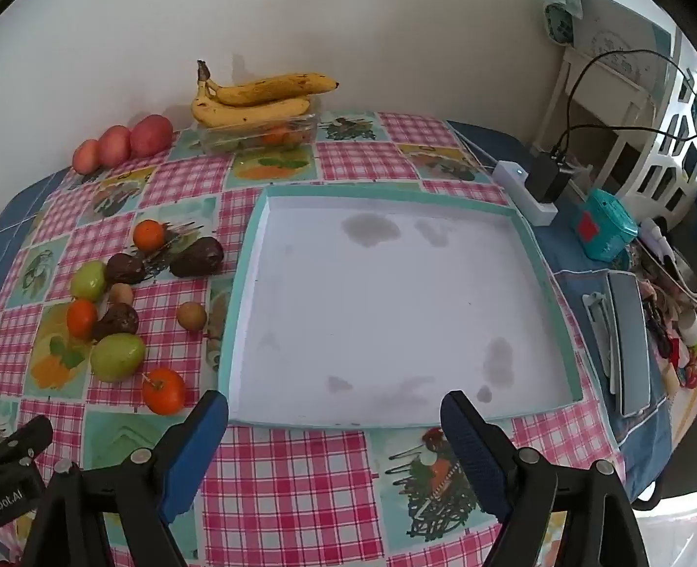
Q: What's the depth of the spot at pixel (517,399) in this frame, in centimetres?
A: Estimated at 21.1 centimetres.
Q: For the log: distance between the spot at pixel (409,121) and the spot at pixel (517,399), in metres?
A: Looks like 0.478 metres.
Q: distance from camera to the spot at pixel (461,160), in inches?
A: That's 16.8 inches.
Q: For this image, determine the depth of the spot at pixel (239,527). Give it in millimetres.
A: Estimated at 140 millimetres.
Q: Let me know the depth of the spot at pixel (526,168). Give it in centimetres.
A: Looks like 45.5 centimetres.
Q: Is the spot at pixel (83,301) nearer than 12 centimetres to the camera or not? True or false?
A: False
